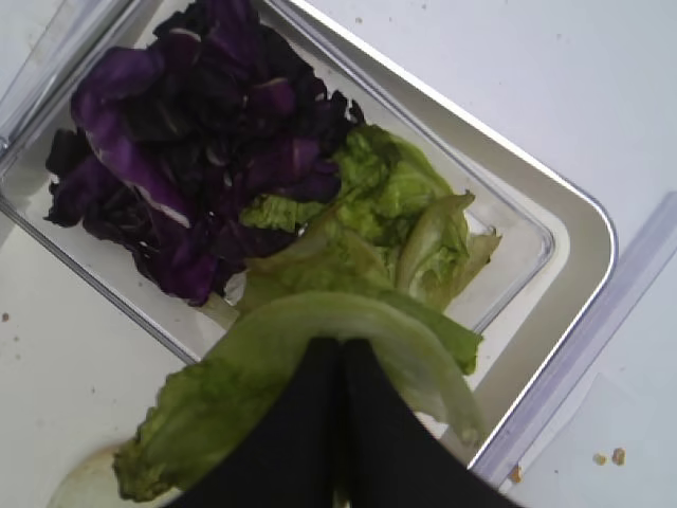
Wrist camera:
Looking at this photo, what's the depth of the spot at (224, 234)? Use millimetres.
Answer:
241
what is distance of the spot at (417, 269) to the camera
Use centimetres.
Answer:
22.7
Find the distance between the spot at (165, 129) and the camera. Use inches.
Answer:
8.5
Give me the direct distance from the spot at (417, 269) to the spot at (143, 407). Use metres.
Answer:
0.153
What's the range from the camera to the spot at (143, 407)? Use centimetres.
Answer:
25.8
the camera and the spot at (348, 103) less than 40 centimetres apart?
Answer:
yes
